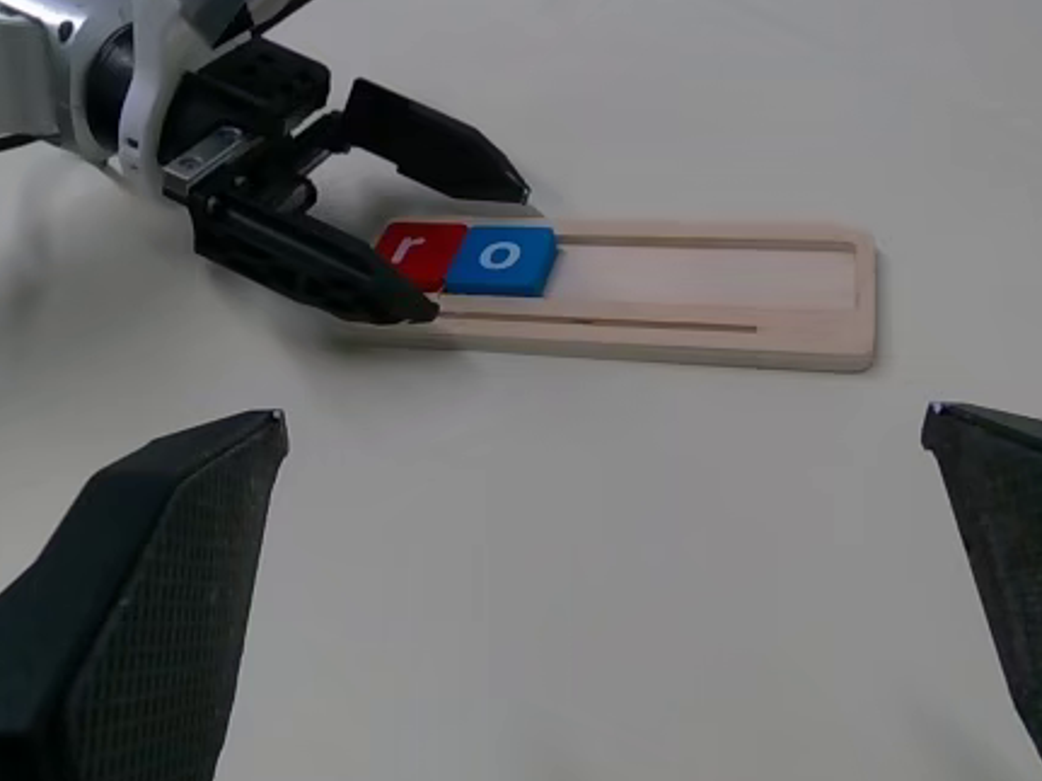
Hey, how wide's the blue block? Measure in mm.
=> 32 mm
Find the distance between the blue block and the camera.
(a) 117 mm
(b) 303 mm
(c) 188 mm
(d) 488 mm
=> b
